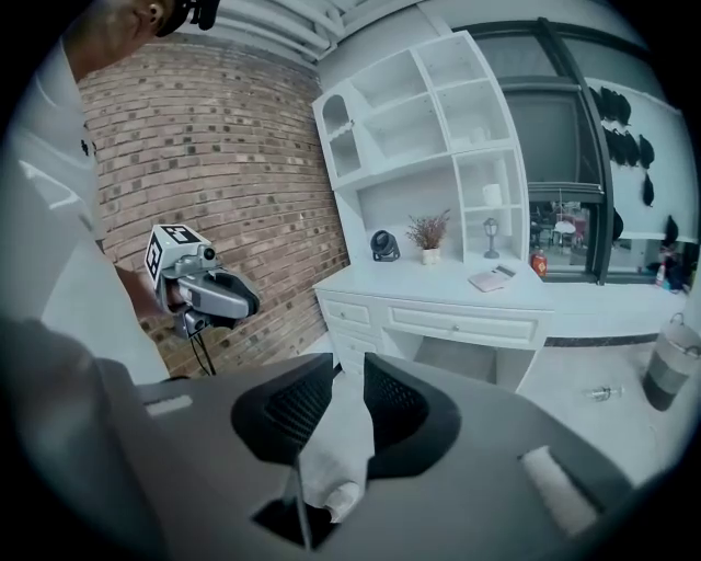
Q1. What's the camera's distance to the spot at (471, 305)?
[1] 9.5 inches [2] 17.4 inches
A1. 2

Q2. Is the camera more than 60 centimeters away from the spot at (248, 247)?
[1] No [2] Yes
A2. 2

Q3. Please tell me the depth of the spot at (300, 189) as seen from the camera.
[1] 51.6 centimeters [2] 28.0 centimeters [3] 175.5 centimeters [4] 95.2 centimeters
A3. 4

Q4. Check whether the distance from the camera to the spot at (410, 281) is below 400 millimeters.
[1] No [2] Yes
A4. 1

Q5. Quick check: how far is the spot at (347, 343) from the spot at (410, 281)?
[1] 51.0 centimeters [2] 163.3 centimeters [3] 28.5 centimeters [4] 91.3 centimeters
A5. 1

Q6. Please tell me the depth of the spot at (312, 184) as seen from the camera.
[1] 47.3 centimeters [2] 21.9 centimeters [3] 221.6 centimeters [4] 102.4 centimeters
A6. 4

